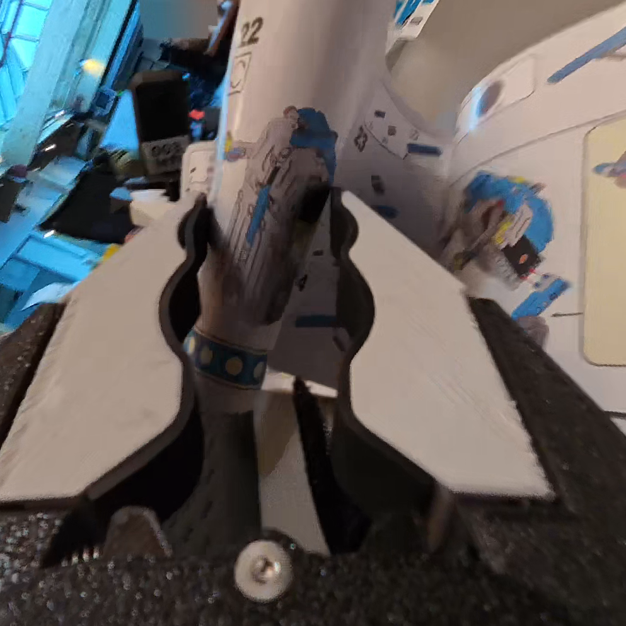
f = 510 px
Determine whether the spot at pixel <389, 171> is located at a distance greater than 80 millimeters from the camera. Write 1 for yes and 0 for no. 1
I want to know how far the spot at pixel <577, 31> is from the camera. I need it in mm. approximately 184 millimeters
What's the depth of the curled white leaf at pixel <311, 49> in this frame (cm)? approximately 12.1 centimeters
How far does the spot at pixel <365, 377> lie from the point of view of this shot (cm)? approximately 8.1 centimeters
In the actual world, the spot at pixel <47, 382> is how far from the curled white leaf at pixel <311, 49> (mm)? approximately 98 millimeters
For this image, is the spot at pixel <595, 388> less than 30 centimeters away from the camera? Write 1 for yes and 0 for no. 1
